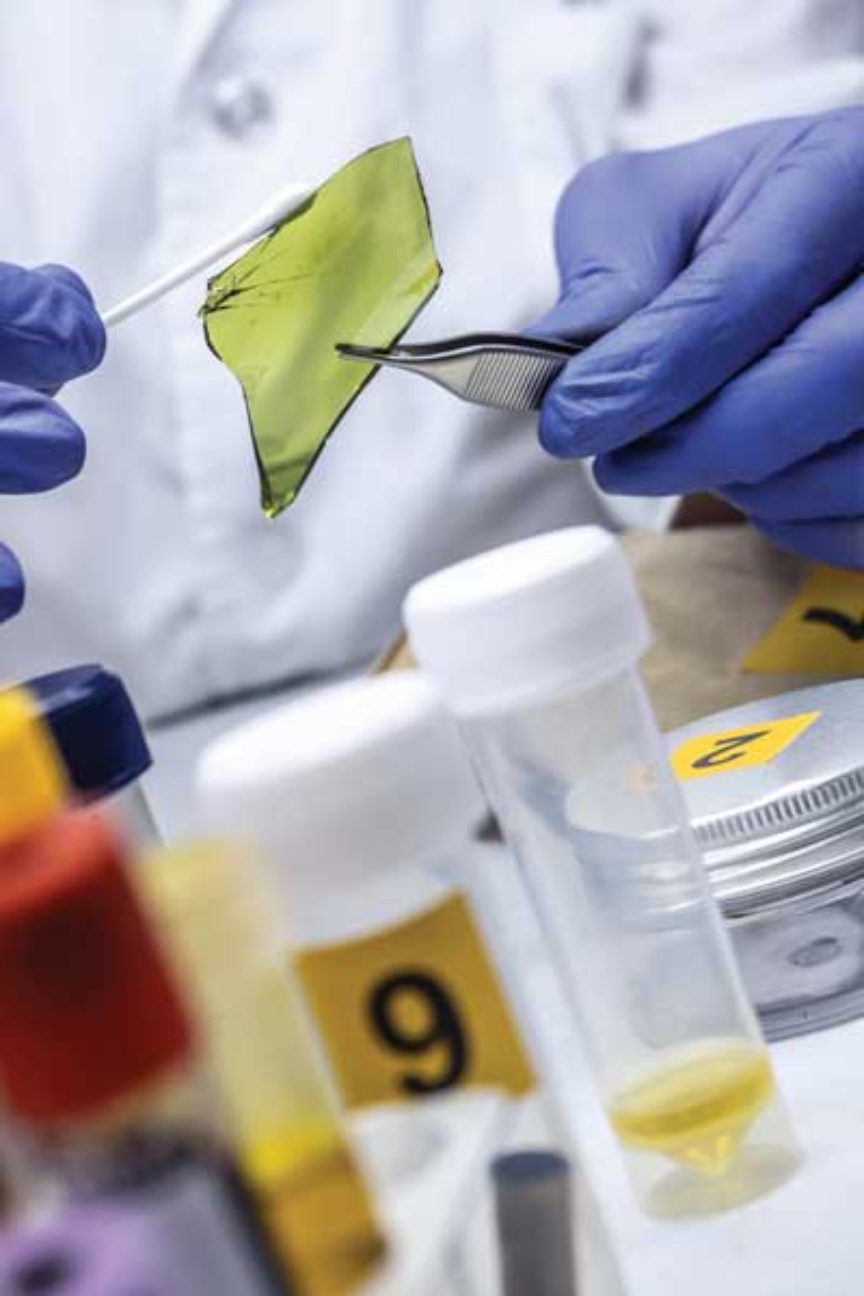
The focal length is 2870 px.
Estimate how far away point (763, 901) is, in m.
0.440
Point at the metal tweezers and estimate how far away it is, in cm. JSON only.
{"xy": [478, 366], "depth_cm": 48.1}
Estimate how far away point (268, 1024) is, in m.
0.309
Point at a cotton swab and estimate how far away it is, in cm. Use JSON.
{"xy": [214, 251], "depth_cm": 49.0}
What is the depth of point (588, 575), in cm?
35.4
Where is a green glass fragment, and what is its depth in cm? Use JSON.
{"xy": [322, 307], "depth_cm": 47.4}
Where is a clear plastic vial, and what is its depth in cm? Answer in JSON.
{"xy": [608, 858], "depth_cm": 41.2}
